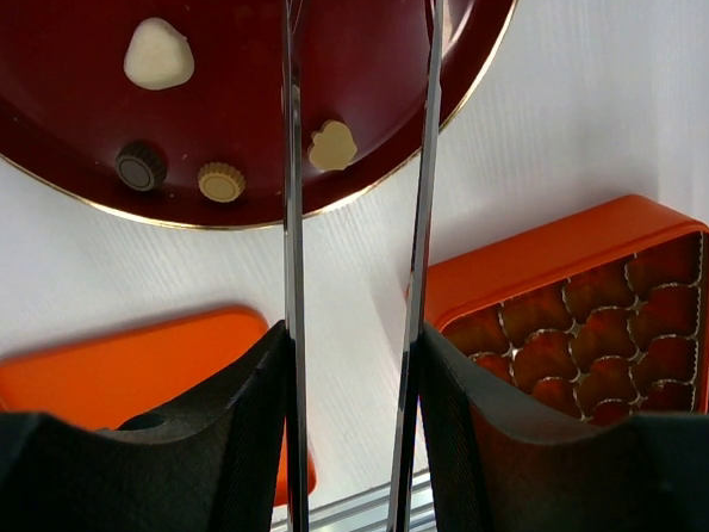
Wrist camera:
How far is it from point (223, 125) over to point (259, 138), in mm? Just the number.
20
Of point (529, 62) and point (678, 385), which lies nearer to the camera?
point (529, 62)
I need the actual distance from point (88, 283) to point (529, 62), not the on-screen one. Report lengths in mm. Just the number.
291
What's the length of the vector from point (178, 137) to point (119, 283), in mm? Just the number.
99
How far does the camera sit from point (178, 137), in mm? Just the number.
254
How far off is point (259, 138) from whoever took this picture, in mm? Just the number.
260
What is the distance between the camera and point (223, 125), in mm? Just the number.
255
